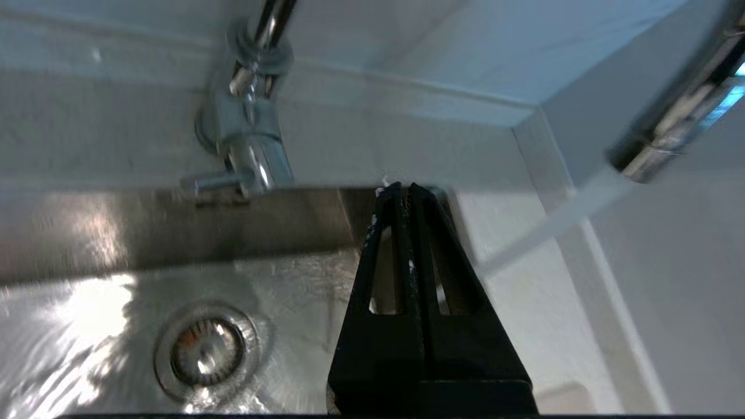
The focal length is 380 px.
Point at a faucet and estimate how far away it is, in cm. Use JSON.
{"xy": [236, 124], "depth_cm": 27.1}
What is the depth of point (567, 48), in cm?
42.3
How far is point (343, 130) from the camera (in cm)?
42.9
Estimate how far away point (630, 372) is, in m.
0.455
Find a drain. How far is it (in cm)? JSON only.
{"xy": [205, 361], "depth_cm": 44.9}
